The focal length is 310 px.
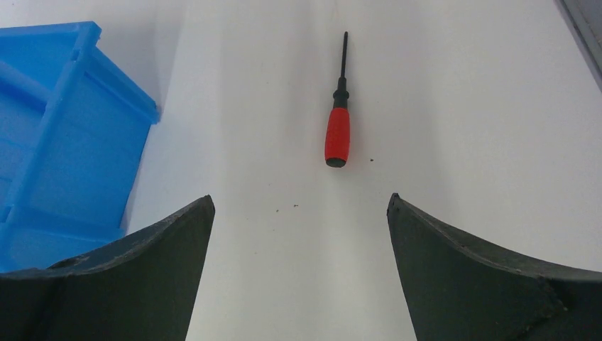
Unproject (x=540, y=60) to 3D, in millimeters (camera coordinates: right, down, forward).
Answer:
(229, -106, 293)

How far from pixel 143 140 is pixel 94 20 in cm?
25.1

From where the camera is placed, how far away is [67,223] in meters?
0.249

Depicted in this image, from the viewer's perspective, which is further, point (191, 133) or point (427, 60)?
point (191, 133)

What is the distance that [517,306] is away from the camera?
0.198ft

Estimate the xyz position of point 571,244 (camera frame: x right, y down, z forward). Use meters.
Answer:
(0.208, 0.057, 0.235)

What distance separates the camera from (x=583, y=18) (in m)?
0.302

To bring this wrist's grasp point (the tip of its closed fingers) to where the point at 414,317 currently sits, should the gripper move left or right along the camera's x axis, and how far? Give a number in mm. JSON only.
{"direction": "right", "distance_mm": 44}

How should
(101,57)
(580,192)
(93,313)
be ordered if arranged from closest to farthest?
1. (93,313)
2. (580,192)
3. (101,57)

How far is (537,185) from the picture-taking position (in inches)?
10.01

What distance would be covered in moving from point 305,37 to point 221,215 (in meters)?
0.224

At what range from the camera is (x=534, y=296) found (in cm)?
5.6

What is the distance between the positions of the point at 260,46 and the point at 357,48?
0.116m

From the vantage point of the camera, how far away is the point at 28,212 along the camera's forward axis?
0.219m

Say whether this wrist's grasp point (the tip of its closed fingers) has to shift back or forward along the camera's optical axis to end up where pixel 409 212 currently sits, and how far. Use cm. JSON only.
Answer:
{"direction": "back", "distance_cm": 2.8}

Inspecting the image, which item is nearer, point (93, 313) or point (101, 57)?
point (93, 313)

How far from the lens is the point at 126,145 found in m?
0.315

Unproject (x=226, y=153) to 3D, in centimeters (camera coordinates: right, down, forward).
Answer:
(-8.1, -1.8, 32.1)

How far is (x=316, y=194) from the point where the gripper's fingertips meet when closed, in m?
0.138

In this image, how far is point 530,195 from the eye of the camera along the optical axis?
253 millimetres

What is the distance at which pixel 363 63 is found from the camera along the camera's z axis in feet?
1.081

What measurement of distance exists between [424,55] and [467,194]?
15.2 centimetres

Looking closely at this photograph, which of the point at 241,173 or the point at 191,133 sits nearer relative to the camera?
the point at 241,173

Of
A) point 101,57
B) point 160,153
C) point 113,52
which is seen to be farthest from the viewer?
point 113,52

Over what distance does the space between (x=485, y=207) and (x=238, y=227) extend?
21.8 cm

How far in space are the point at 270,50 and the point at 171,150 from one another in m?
0.162

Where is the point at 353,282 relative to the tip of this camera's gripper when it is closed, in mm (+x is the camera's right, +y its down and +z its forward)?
(43, 76, 104)
